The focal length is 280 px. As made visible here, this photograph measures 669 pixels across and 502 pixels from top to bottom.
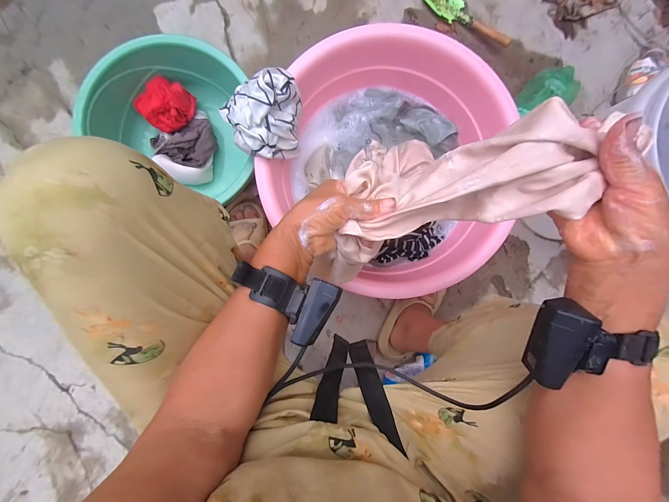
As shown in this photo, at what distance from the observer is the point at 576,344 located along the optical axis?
213mm

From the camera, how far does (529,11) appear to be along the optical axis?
698 mm

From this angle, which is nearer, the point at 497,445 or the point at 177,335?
the point at 177,335

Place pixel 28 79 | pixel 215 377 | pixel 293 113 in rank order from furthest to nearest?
pixel 28 79
pixel 293 113
pixel 215 377

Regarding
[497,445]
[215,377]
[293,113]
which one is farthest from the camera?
[293,113]

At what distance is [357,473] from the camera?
9.27 inches

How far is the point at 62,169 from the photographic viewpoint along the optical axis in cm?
18.0

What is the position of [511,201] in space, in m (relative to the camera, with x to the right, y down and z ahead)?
(0.160, -0.045, 0.256)

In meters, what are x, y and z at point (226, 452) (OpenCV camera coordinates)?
(-0.089, 0.166, 0.234)

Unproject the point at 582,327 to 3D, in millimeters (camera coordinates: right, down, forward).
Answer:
(182, 56, 207)

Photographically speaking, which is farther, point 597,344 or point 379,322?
point 379,322

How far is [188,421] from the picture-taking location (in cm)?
23.1

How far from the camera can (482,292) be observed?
0.714m

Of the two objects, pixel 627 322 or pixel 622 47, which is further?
pixel 622 47

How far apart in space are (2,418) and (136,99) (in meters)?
0.776

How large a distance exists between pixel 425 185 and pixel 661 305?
0.678 feet

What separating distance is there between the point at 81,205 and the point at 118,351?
11.8 cm

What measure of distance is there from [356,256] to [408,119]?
435mm

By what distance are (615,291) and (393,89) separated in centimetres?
55.7

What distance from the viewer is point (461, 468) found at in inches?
12.41

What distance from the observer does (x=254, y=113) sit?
45.3 centimetres

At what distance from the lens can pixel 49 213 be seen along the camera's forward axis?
176 millimetres

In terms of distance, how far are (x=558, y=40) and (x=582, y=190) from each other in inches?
30.25
